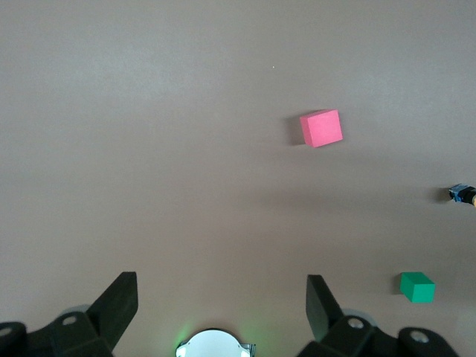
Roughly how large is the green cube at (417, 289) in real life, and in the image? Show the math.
Actual span ~ 6.9 cm
Edge pixels: (417, 272), (417, 302)
Span in pixels = 302 - 272 = 30 px
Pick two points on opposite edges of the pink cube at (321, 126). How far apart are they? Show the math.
Actual span ~ 6.4 cm
Edge pixels: (318, 112), (325, 144)
Span in pixels = sqrt((325 - 318)**2 + (144 - 112)**2) = 33 px
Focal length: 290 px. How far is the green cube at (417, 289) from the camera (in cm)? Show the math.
Depth = focal length * actual span / span in pixels = 290 * 6.9 / 30 = 66.7 cm
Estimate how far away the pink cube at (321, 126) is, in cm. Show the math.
Depth = focal length * actual span / span in pixels = 290 * 6.4 / 33 = 56.2 cm
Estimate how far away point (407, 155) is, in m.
0.630
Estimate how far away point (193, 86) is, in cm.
58.1
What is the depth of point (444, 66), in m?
0.586
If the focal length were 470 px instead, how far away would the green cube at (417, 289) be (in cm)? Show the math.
Depth = focal length * actual span / span in pixels = 470 * 6.9 / 30 = 108.1 cm
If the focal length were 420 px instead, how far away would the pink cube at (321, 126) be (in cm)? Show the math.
Depth = focal length * actual span / span in pixels = 420 * 6.4 / 33 = 81.5 cm
